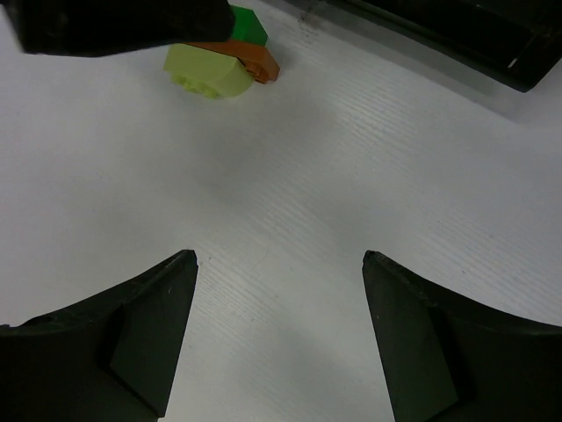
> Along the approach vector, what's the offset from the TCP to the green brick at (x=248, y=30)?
0.13 metres from the fingertips.
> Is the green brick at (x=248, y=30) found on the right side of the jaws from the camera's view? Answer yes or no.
no
